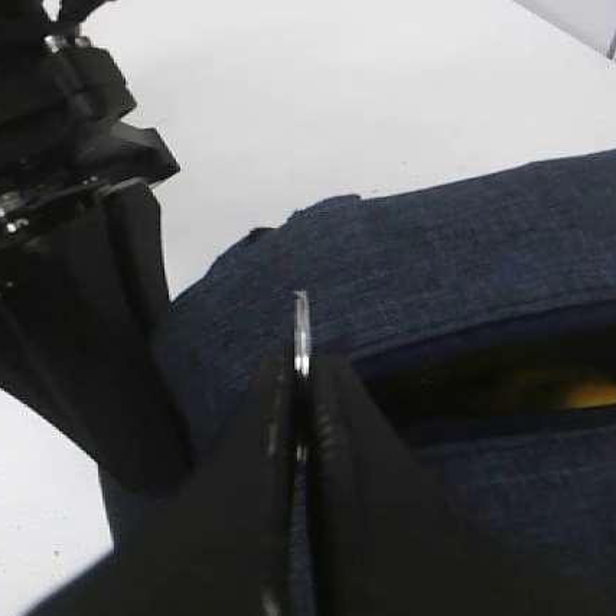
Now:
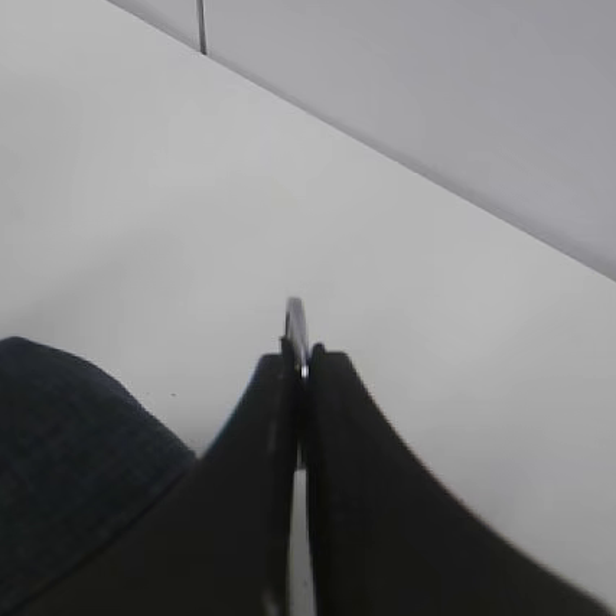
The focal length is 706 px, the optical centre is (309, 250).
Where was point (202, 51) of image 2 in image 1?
[608, 55]
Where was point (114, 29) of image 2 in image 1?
[529, 31]
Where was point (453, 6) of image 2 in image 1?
out of view
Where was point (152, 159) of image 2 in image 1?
[577, 145]
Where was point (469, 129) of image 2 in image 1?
out of view
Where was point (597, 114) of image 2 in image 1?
out of view
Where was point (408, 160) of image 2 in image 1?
out of view
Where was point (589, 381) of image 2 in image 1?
out of view
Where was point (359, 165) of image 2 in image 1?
out of view
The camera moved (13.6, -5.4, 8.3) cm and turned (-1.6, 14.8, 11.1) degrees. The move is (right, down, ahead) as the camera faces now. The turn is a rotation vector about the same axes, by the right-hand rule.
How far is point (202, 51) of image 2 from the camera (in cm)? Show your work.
Match in image 1: (608, 55)
Lens distortion: small
Without the rotation = (608, 55) rotated by (1.6, -14.8, -11.1) degrees = (371, 13)
Parallax in x = 371 - 202 = 169 px
Pixels from centre = 371 - 309 = 62 px
Depth = (focal length × move right - pixels from centre × move ahead) / parallax = (706 × 13.6 - 62 × 8.3) / 169 = (9601.6 - 514.6) / 169 = 9087 / 169 = 53.8 cm
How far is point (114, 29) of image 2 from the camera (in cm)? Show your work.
Match in image 1: (529, 31)
Lens distortion: small
Without the rotation = (529, 31) rotated by (1.6, -14.8, -11.1) degrees = (296, -2)
Parallax in x = 296 - 114 = 182 px
Pixels from centre = 296 - 309 = -13 px
Depth = (focal length × move right - pixels from centre × move ahead) / parallax = (706 × 13.6 - (-13) × 8.3) / 182 = (9601.6 - (-107.9)) / 182 = 9709.5 / 182 = 53.3 cm
